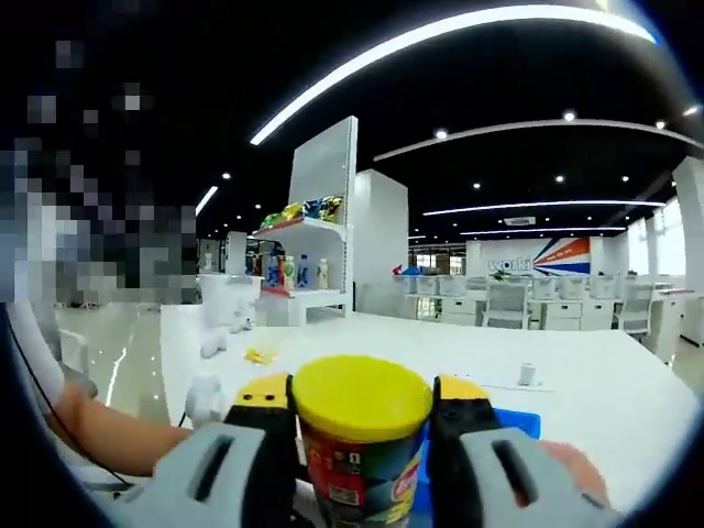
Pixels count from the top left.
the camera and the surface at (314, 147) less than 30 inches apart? No.
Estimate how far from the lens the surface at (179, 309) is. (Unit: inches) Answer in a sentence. The distance from the camera to the surface at (179, 309) is 42.9 inches.
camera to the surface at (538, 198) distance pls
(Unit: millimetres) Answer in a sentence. The range from the camera to the surface at (538, 198) is 3875 millimetres.
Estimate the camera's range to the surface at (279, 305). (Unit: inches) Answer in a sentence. The surface at (279, 305) is at a depth of 45.5 inches.
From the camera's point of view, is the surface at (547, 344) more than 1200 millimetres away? No.
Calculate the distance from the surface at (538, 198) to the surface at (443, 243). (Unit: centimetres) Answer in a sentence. A string stretched from the surface at (538, 198) to the surface at (443, 243) would measure 268.0 centimetres.
